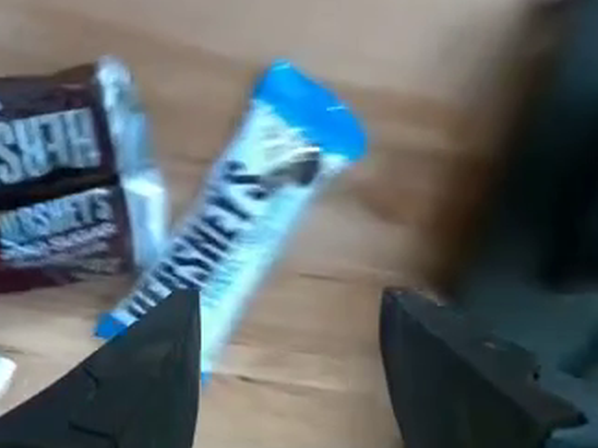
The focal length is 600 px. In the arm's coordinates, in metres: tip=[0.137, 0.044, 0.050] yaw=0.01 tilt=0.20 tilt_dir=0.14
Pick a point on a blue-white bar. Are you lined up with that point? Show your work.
Blue-white bar: at (231, 201)
Spot straight below the gripper: (230, 198)
Offset right in the picture ≈ 0.000 m
Offset up in the picture ≈ -0.001 m
Picture right, in the arm's axes = (cos(yaw), sin(yaw)) = (cos(0.01), sin(0.01)) = (1.000, 0.010)
Picture up, in the arm's axes = (-sin(yaw), cos(yaw)) = (-0.010, 1.000)
Move = offset right × picture right + offset up × picture up = 0.000 × (1.000, 0.010) + (-0.001) × (-0.010, 1.000) = (0.000, -0.001) m
Goal = tip + move = (0.137, 0.044) + (0.000, -0.001) = (0.137, 0.043) m
Length of the move = √(0.000² + (-0.001)²) = 0.001 m
Lined up (within 0.02 m)? 0.001 < 0.02, so yes
